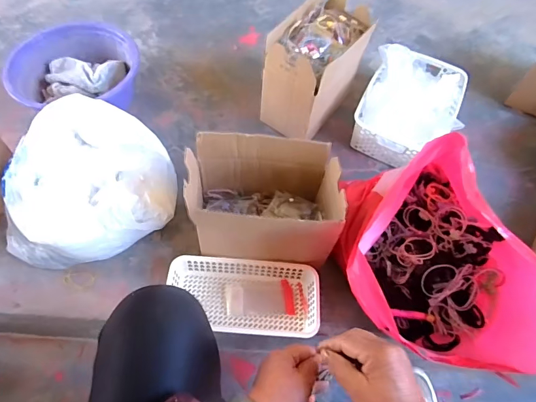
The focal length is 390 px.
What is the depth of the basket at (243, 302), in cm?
69.6
